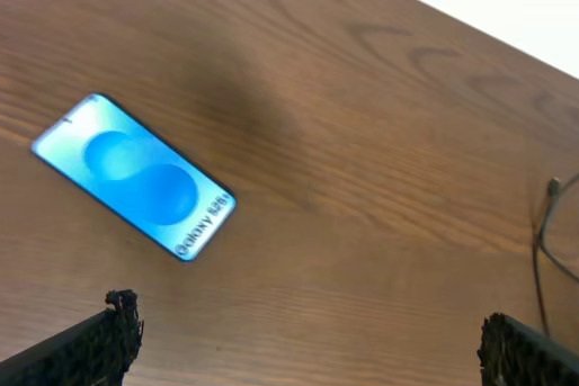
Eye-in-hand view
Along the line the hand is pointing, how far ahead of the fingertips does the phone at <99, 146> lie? The fingertips would come level with the phone at <99, 146> after a forward move of 229 millimeters.
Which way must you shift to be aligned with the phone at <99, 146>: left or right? The side of the gripper that the phone at <99, 146> is on is the left.
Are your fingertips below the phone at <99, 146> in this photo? Yes.
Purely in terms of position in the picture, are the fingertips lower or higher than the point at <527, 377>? In the picture, the fingertips appear higher than the point at <527, 377>.
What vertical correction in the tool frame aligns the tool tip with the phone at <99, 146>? In the gripper's own frame, the vertical correction needed to align with the phone at <99, 146> is 21 millimeters down.
